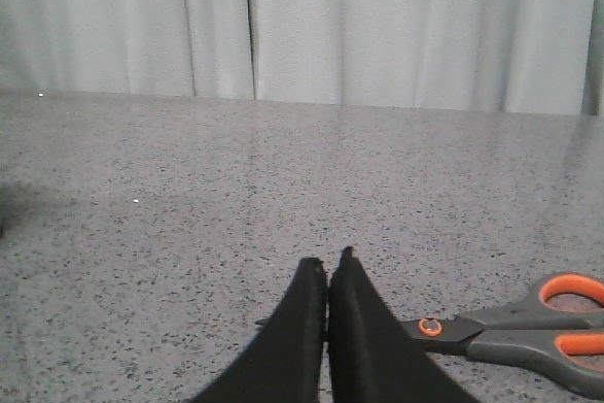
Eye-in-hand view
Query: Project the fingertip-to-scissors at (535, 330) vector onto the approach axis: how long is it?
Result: 3.8 in
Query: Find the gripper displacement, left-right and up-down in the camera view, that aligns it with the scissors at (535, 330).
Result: right: 3.8 in, then down: 3.6 in
